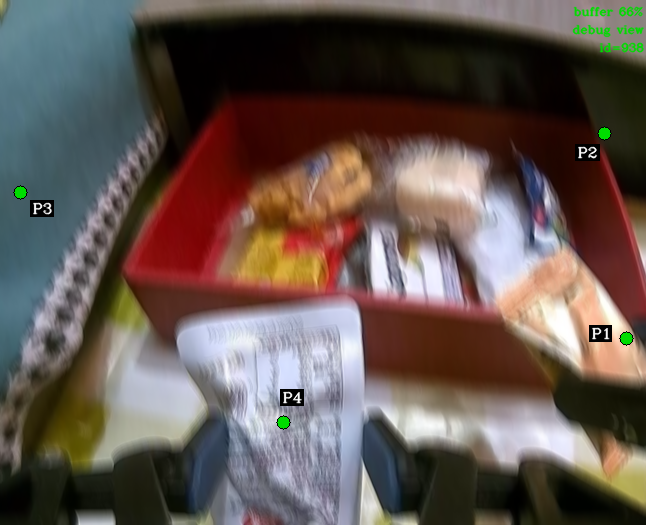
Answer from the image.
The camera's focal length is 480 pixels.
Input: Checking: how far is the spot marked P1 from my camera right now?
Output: 15.1 centimetres.
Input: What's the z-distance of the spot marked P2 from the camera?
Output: 32.0 centimetres.
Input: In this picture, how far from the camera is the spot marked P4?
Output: 14.8 centimetres.
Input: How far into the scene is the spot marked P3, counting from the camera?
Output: 22.6 centimetres.
